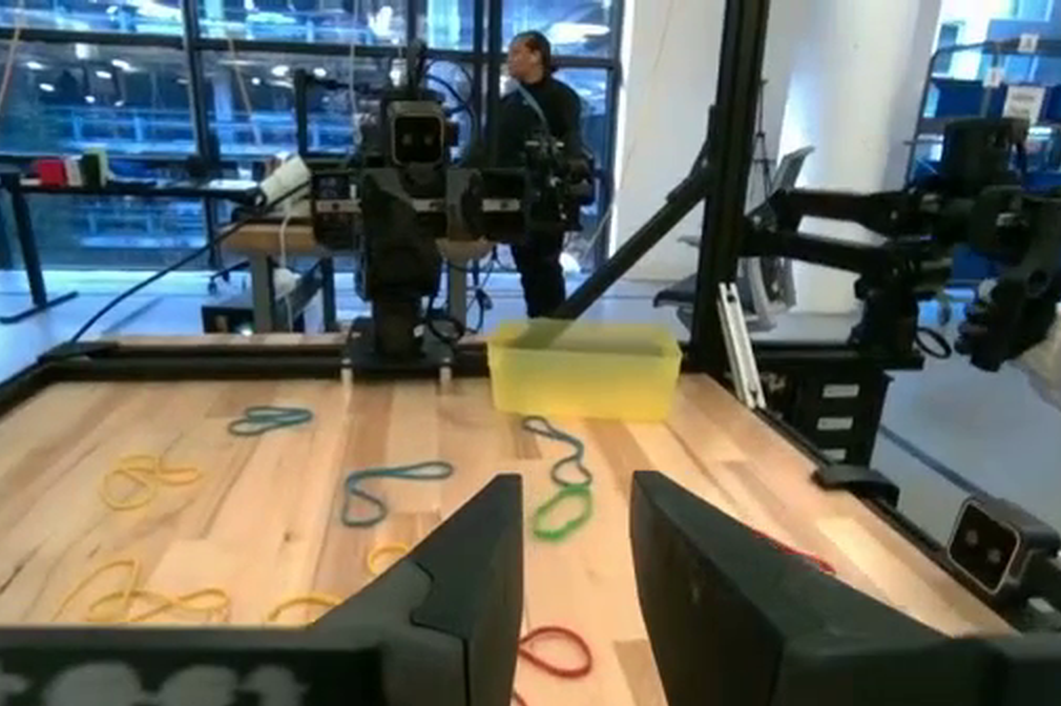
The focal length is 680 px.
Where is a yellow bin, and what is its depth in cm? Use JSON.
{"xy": [574, 368], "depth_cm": 65.4}
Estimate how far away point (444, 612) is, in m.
0.063
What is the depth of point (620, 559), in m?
0.441
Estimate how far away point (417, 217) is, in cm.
58.5
